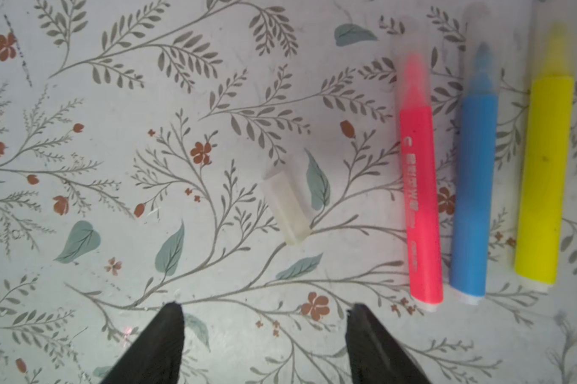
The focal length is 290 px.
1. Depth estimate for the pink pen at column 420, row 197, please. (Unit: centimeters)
That's 14.3cm.
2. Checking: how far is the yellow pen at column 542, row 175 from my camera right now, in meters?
Around 0.137m.
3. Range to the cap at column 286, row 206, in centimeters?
Around 15.6cm.
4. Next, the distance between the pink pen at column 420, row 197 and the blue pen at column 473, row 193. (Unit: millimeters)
That's roughly 26mm.
